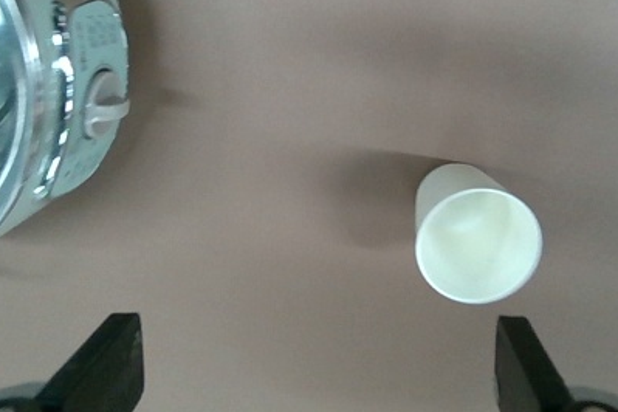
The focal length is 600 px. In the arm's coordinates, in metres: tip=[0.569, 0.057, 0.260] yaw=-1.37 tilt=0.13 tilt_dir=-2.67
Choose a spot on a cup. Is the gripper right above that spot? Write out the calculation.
Cup: pixel (494, 262)
Spot straight below the gripper: (328, 128)
Error right in the picture: about 0.103 m
Error up in the picture: about -0.074 m
Picture right, in the arm's axes = (cos(yaw), sin(yaw)) = (cos(-1.37), sin(-1.37)) = (0.199, -0.980)
Picture up, in the arm's axes = (-sin(yaw), cos(yaw)) = (0.980, 0.199)
Move = error right * picture right + error up * picture up = 0.103 * (0.199, -0.980) + (-0.074) * (0.980, 0.199) = (-0.052, -0.116) m
New position = tip + move = (0.569, 0.057) + (-0.052, -0.116) = (0.517, -0.059) m
Distance to move = sqrt((-0.052)^2 + (-0.116)^2) = 0.127 m
Lined up (within 0.02 m)? 0.127 >= 0.02, so no
